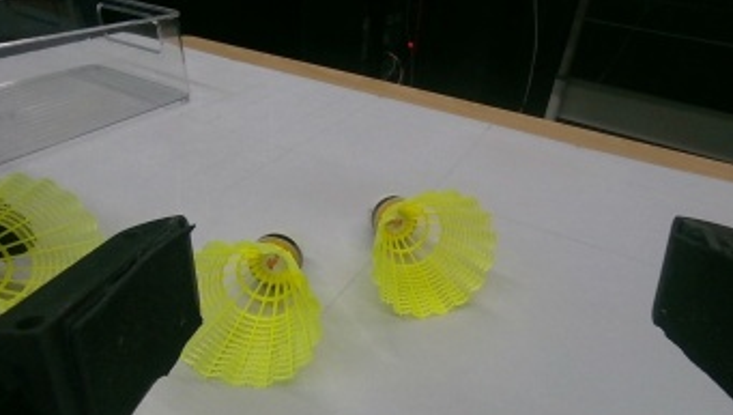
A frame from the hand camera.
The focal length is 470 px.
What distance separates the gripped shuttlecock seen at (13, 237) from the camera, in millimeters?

It's 222 millimeters away.

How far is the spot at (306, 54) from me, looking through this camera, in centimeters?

The spot at (306, 54) sits about 168.8 centimeters away.

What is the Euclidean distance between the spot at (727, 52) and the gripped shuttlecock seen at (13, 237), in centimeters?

Estimated: 162.3 centimeters.

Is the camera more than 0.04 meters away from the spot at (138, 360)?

Yes

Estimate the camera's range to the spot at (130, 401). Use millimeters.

Estimated at 67 millimeters.

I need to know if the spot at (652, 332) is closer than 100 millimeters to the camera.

No

